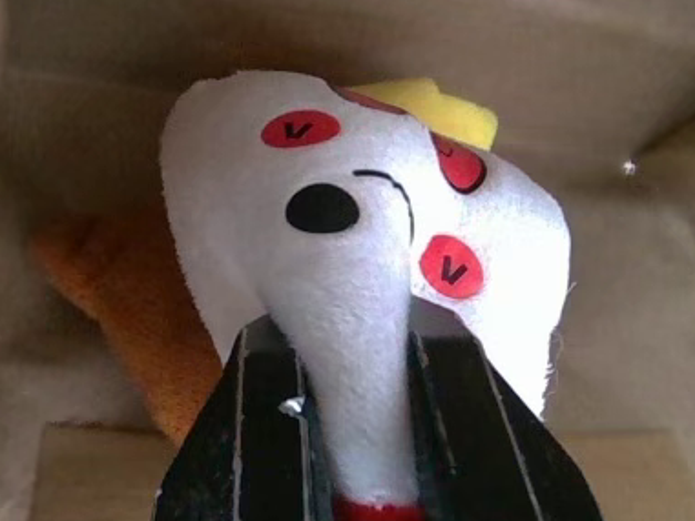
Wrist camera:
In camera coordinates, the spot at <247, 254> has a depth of 10.0 centimetres.
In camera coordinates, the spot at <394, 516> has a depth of 7.1 centimetres.
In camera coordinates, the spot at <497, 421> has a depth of 7.2 centimetres.
